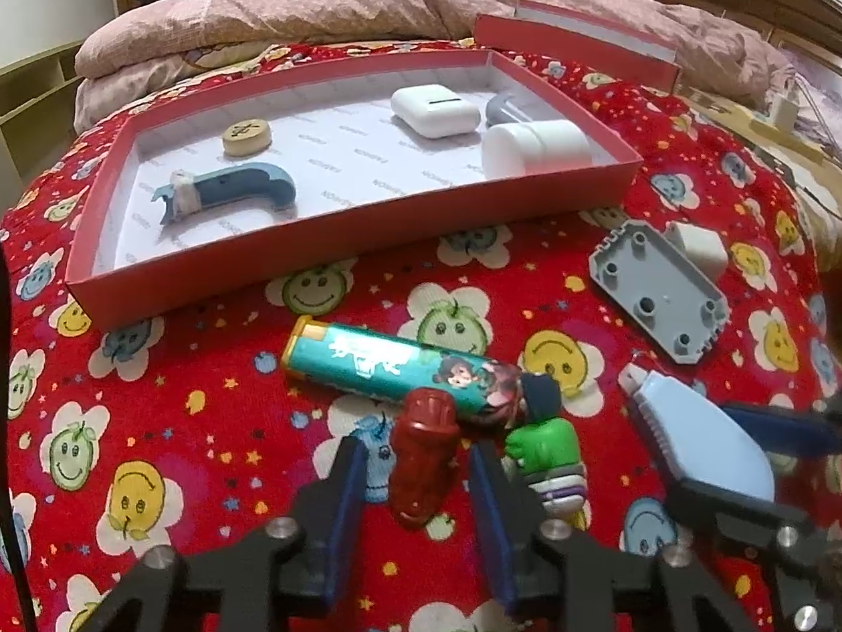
Tell me how wide the red toy is. Use cm. -> approx. 1.7 centimetres
Along the viewing direction, how far away is the pink-rimmed box at (134, 267) in cm? -> approx. 12.2 centimetres
